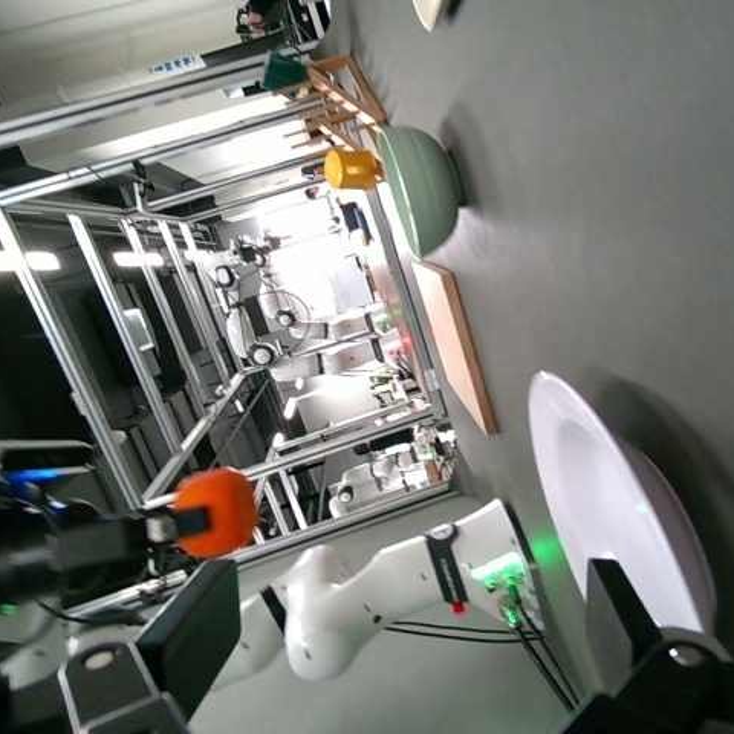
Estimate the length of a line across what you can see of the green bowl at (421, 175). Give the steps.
Real span ~ 10.9 cm
Opposite edges: (405, 128), (443, 240)
Apparent span = sqrt((443 - 405)**2 + (240 - 128)**2) = 118 px
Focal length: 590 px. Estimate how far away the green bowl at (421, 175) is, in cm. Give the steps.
Distance = focal length * real span / apparent span = 590 * 10.9 / 118 = 54.5 cm
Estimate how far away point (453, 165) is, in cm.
55.8
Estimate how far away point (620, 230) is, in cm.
27.3
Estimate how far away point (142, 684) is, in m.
0.100
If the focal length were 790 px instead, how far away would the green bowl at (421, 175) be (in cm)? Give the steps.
Distance = focal length * real span / apparent span = 790 * 10.9 / 118 = 73.0 cm
